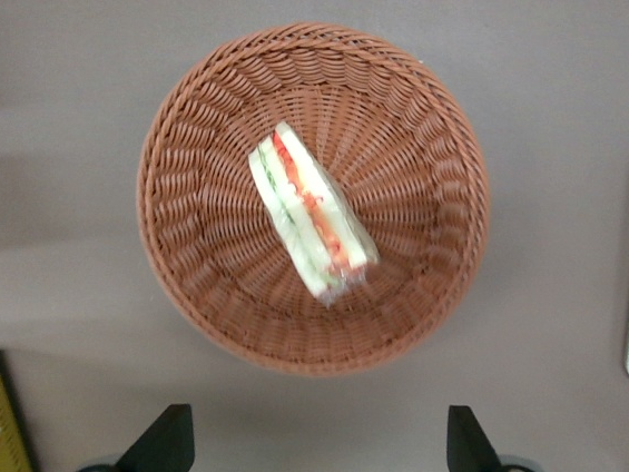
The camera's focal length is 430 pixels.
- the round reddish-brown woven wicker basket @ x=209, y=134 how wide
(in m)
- Looks like 0.286 meters.
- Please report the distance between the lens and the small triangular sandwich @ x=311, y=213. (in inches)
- Its depth is about 12.3 inches.
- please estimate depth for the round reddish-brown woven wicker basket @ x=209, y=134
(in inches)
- It's 14.7 inches away.
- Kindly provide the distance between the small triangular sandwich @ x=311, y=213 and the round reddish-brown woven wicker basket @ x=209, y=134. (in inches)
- approx 5.4 inches
